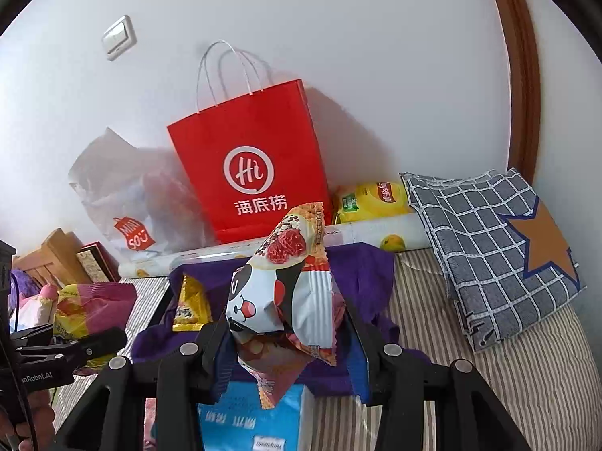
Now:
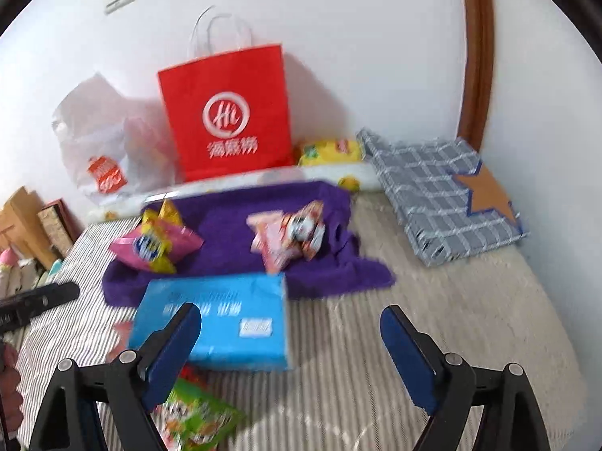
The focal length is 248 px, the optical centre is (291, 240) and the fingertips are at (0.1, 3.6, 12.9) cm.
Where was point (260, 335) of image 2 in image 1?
out of view
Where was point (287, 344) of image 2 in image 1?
out of view
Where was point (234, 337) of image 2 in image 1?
[248, 449]
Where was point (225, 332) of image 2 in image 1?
[239, 442]
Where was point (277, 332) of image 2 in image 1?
[289, 450]
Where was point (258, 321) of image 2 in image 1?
[271, 440]
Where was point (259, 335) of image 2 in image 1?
out of view
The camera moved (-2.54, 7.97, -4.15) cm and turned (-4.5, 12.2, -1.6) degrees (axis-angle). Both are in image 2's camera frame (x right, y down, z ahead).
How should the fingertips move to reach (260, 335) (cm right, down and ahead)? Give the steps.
Same point in image 1: out of view, so can't triangulate
Depth by eye ≈ 19.1 cm
Right of the camera ≈ -2.5 cm
Down from the camera ≈ 7.8 cm
Offset = (right, down, depth) - fingertips = (-2.5, 7.8, 19.1) - (0.1, 3.6, 12.9) = (-2.6, 4.2, 6.2) cm
Between the fingers? no
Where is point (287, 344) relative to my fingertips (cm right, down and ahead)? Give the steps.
Same point in image 1: out of view, so can't triangulate
Depth by eye ≈ 18.9 cm
Right of the camera ≈ -0.3 cm
Down from the camera ≈ 8.5 cm
Offset = (right, down, depth) - fingertips = (-0.3, 8.5, 18.9) - (0.1, 3.6, 12.9) = (-0.4, 4.9, 6.0) cm
Between the fingers? no
